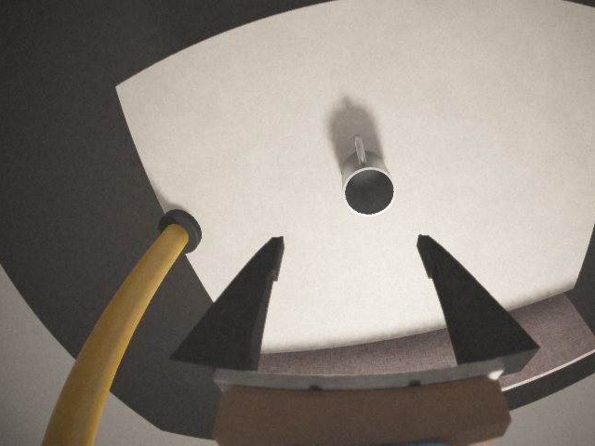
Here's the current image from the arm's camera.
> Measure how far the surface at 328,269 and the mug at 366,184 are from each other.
0.188 m
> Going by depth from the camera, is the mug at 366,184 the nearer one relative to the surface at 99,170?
yes
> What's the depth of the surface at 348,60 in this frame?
0.358 m
